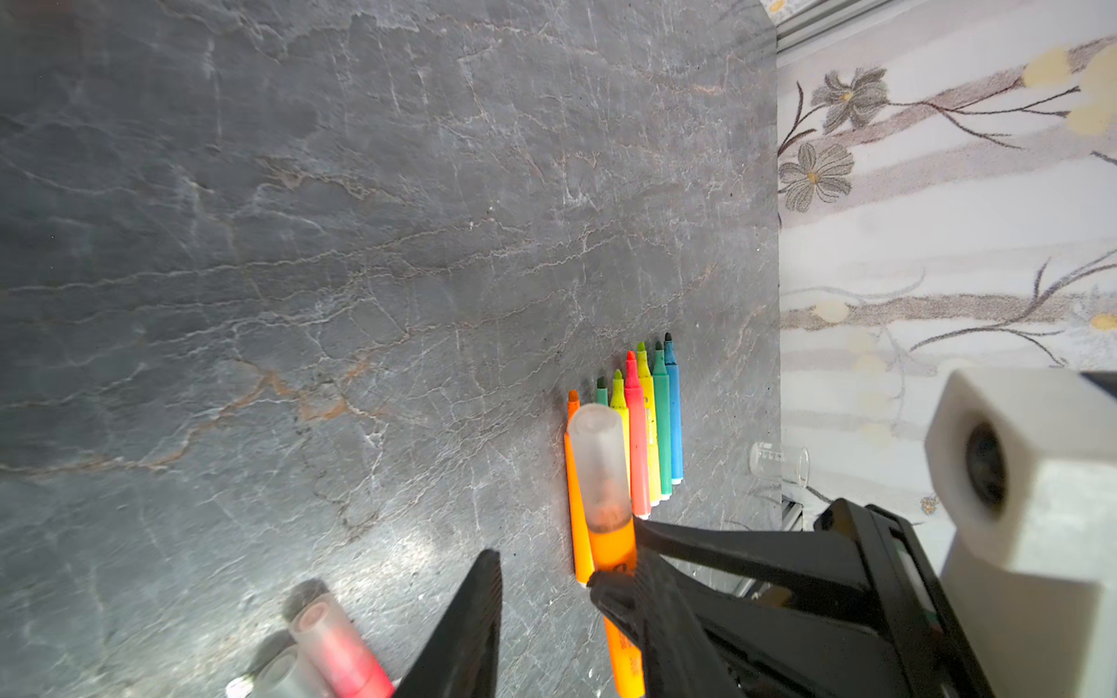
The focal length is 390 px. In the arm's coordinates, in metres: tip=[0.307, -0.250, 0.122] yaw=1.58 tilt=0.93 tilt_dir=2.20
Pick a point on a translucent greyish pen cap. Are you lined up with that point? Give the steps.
Translucent greyish pen cap: at (292, 667)
Where the gripper would land if lowered straight down: (375, 475)
Error right in the picture ~ -0.031 m
Error up in the picture ~ -0.055 m
Picture right, in the arm's axes = (cos(yaw), sin(yaw)) = (cos(1.58), sin(1.58)) = (-0.009, 1.000)
Picture up, in the arm's axes = (-sin(yaw), cos(yaw)) = (-1.000, -0.009)
Move = error right * picture right + error up * picture up = -0.031 * (-0.009, 1.000) + (-0.055) * (-1.000, -0.009) = (0.055, -0.031) m
New position = tip + move = (0.307, -0.250) + (0.055, -0.031) = (0.362, -0.281) m
Length of the move = sqrt(0.055**2 + (-0.031)**2) = 0.063 m
Lined up (within 0.02 m)? 0.063 >= 0.02, so no
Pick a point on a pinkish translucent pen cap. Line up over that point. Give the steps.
Pinkish translucent pen cap: at (323, 631)
Where the gripper would land if lowered straight down: (375, 475)
Error right in the picture ~ -0.022 m
Error up in the picture ~ -0.046 m
Picture right, in the arm's axes = (cos(yaw), sin(yaw)) = (cos(1.58), sin(1.58)) = (-0.009, 1.000)
Picture up, in the arm's axes = (-sin(yaw), cos(yaw)) = (-1.000, -0.009)
Move = error right * picture right + error up * picture up = -0.022 * (-0.009, 1.000) + (-0.046) * (-1.000, -0.009) = (0.046, -0.022) m
New position = tip + move = (0.307, -0.250) + (0.046, -0.022) = (0.353, -0.272) m
Length of the move = sqrt(0.046**2 + (-0.022)**2) = 0.051 m
Lined up before moving (within 0.02 m)? 0.051 >= 0.02, so no
